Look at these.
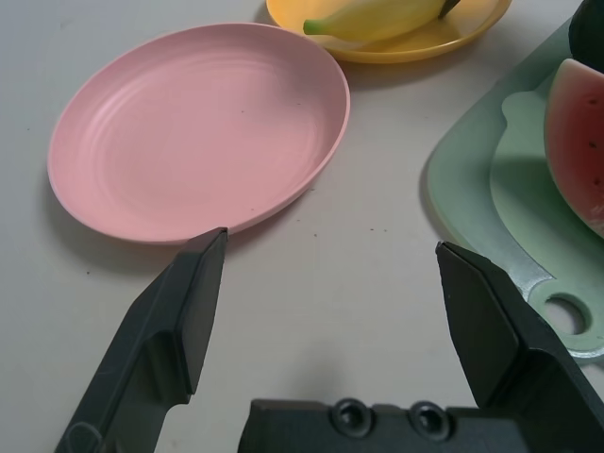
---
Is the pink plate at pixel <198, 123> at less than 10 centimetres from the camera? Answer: No.
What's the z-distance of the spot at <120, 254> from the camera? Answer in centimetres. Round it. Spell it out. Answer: Twenty-three centimetres.
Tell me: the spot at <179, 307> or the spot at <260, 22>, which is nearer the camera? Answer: The spot at <179, 307>.
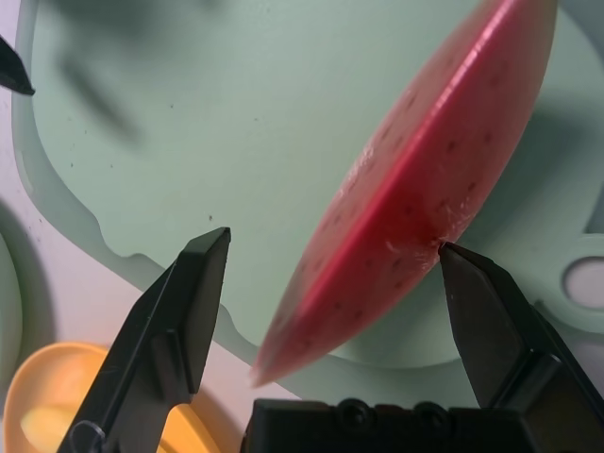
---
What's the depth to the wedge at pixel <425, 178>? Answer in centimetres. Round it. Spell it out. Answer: Ten centimetres.
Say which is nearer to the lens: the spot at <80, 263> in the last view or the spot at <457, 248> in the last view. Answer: The spot at <457, 248> in the last view.
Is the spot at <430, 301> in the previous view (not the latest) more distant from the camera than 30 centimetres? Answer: No.
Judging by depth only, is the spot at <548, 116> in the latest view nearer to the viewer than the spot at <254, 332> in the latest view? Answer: Yes.
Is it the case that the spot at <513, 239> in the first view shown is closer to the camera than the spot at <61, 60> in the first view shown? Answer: Yes.
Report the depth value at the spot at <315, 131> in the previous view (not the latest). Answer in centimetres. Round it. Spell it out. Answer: Twenty-five centimetres.
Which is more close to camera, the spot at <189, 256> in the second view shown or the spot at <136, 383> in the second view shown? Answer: The spot at <136, 383> in the second view shown.
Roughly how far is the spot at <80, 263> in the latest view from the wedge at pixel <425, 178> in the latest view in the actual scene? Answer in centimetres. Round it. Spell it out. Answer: Twenty-four centimetres.
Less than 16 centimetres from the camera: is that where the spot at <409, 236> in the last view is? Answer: Yes.
